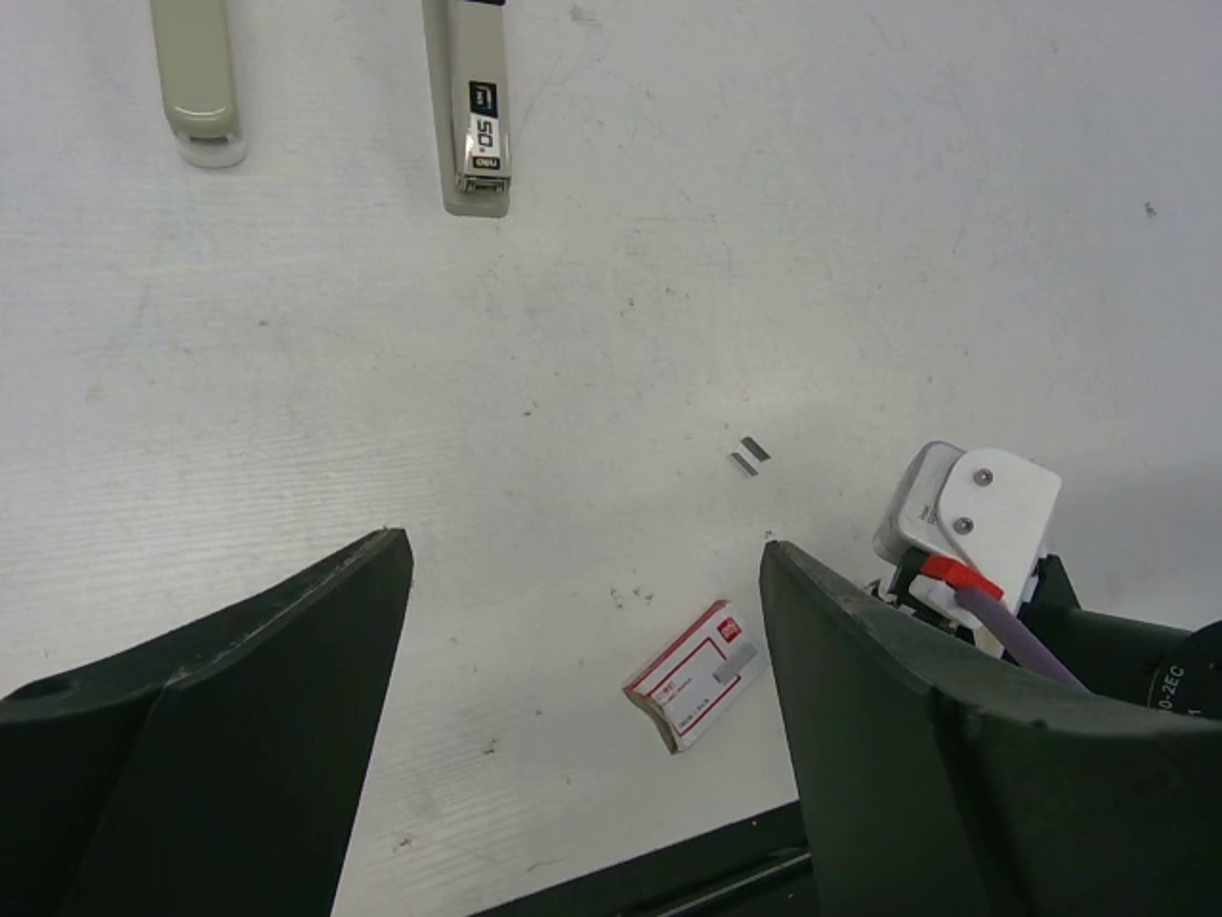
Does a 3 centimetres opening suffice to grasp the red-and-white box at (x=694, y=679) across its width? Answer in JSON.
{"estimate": false}

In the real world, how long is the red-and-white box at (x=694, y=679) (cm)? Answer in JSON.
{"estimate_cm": 6.2}

